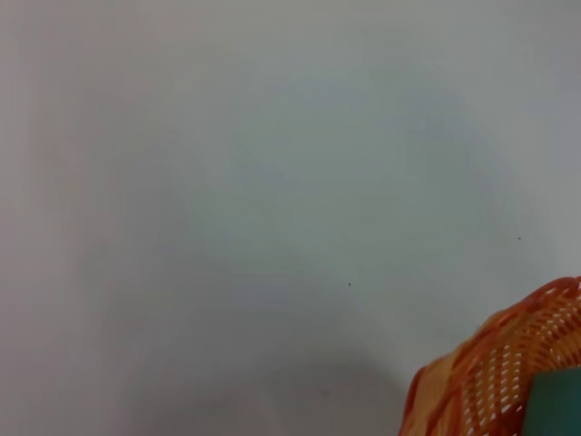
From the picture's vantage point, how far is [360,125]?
0.334 m

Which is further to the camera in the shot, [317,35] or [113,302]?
[317,35]

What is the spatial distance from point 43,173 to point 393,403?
218 millimetres

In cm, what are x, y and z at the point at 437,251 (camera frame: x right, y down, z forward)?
(8.6, 1.6, 32.4)

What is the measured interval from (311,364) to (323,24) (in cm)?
20.4

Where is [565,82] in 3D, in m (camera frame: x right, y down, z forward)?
(0.184, -0.095, 0.375)

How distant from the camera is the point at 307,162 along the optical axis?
32.1cm

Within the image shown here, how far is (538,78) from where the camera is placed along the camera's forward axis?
371mm

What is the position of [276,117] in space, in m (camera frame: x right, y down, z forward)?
(-0.008, -0.062, 0.324)

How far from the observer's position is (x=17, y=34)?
303 mm

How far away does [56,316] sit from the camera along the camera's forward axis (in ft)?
0.898

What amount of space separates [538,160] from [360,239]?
133 millimetres

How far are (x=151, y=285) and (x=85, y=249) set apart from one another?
0.038 m

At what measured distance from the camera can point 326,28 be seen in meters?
0.345

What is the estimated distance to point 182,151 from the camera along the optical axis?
30.7 cm

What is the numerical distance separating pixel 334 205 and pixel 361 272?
41 mm

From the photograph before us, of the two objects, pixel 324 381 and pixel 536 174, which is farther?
pixel 536 174

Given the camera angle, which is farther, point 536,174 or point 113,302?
point 536,174

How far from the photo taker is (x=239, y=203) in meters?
0.306

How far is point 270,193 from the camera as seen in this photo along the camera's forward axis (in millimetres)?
312

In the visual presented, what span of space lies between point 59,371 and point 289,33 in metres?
0.228
